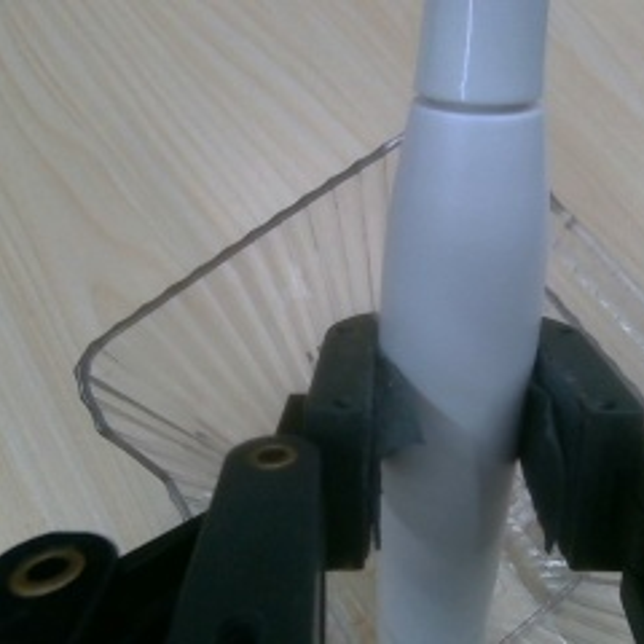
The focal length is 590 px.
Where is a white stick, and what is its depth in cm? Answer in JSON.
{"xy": [468, 237], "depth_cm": 7.7}
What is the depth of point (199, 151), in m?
0.253
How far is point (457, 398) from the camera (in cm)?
8.4
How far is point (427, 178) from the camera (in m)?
0.077
